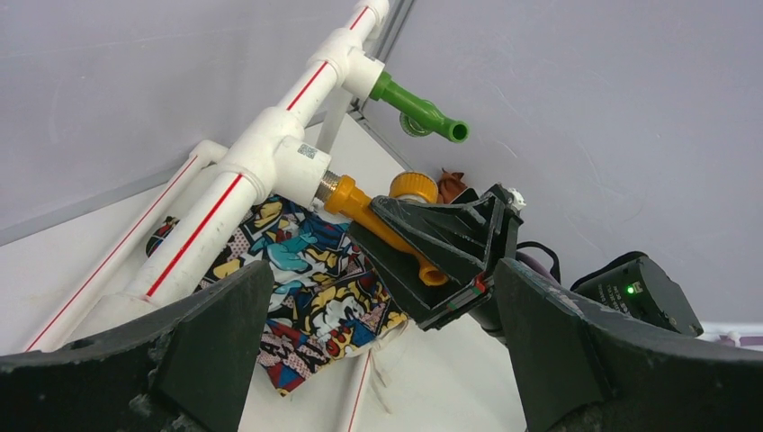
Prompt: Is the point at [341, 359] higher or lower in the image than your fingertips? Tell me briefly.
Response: In the image, the point at [341, 359] appears lower than the fingertips.

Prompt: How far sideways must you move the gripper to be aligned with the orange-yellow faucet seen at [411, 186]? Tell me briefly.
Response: Looks like 2.1 centimeters right.

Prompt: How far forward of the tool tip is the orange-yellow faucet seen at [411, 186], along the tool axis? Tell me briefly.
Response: Still 12.0 centimeters.

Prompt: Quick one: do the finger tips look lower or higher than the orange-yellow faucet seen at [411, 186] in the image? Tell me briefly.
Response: The finger tips are lower in the image.

